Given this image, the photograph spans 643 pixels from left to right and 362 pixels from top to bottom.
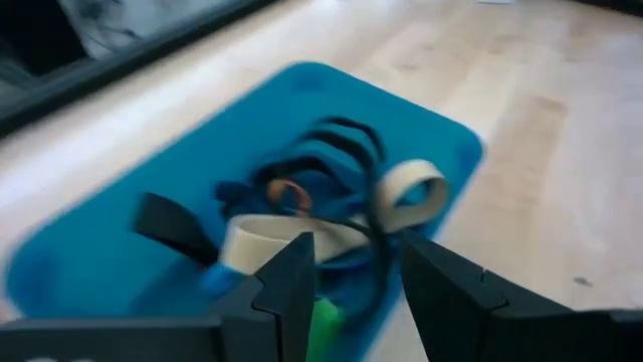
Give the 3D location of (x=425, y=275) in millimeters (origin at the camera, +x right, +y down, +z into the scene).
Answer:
(26, 23, 84)

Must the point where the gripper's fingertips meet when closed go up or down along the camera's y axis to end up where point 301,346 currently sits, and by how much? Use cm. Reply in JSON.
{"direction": "down", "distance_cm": 2.1}

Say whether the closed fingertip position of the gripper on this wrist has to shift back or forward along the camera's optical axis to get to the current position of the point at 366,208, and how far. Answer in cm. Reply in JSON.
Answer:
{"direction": "forward", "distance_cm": 6.2}

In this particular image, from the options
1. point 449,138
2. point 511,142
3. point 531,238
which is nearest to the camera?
point 449,138

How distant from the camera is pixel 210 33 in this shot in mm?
350

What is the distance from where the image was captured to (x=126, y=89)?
0.29m

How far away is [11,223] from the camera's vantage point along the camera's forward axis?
198 mm

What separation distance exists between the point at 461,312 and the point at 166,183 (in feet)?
0.59

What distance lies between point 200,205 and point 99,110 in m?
0.14

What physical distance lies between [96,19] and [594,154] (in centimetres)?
270.7

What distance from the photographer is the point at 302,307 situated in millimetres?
80

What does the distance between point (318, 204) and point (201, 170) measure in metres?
0.08

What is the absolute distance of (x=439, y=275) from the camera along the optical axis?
7.5 cm

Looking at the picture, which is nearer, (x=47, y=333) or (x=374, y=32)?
(x=47, y=333)

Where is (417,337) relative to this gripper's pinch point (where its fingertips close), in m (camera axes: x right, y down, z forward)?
(0.038, 0.060, 0.059)

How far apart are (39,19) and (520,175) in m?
1.75

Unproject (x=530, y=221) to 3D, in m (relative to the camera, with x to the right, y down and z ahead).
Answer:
(0.139, 0.025, 0.217)

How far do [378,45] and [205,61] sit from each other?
184 mm

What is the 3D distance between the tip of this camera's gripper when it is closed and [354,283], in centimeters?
6.8

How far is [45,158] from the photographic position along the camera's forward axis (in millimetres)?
232

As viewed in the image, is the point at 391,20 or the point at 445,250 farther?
the point at 391,20

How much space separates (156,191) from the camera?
0.19 metres

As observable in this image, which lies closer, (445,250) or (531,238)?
(445,250)

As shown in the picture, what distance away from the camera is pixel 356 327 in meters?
0.16

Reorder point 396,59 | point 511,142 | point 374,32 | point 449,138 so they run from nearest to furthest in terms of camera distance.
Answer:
point 449,138, point 511,142, point 396,59, point 374,32

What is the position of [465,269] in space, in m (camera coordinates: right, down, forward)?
(0.033, 0.020, 0.075)

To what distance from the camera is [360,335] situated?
0.16m
